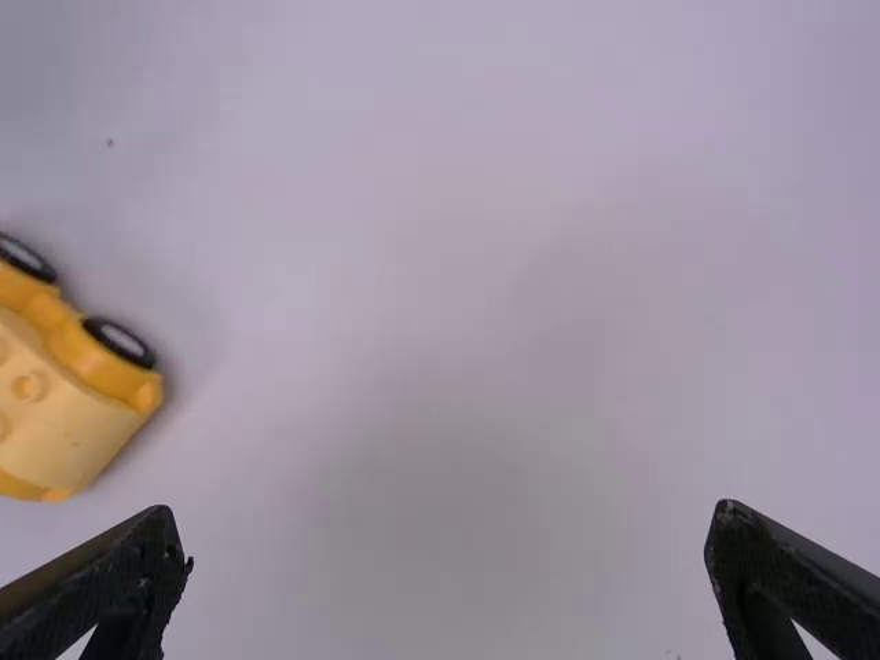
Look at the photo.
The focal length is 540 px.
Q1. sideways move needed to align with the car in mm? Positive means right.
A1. -119

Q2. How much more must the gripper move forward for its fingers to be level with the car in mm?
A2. 80

